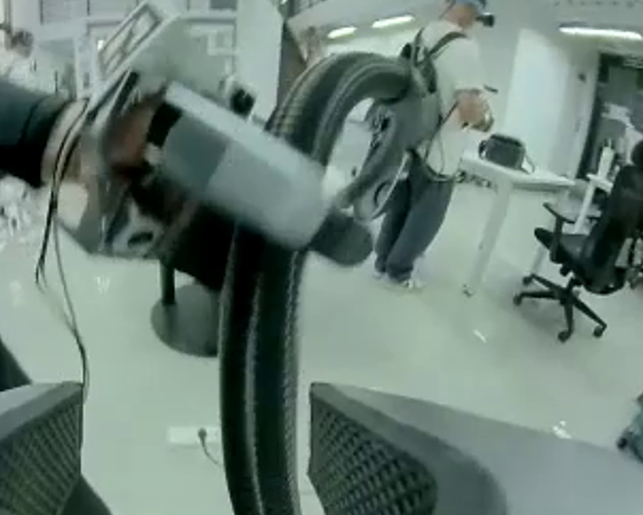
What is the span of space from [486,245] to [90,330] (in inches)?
90.85

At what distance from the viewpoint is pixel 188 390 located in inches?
46.04

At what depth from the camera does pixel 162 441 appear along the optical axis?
3.142 ft

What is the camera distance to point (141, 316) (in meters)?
1.431

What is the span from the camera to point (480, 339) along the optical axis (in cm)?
183.3

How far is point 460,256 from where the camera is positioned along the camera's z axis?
269.3cm

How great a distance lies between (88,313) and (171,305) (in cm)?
44.9

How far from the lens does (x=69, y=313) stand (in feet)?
4.217

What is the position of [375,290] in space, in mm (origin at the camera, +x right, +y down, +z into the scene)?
(334, 201, 2076)

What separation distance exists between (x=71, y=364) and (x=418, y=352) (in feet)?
5.358

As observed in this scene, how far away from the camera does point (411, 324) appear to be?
1843 millimetres

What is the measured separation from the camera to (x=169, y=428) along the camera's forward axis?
100.6cm

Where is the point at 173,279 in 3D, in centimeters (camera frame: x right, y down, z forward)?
(-72.7, 12.4, 149.1)

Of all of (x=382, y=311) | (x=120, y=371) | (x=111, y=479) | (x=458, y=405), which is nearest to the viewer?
(x=111, y=479)

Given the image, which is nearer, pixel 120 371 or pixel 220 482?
pixel 220 482

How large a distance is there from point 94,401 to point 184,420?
369 mm

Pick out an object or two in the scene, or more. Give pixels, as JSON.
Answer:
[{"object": "hose", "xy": [254, 392]}]

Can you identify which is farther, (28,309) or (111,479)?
(28,309)
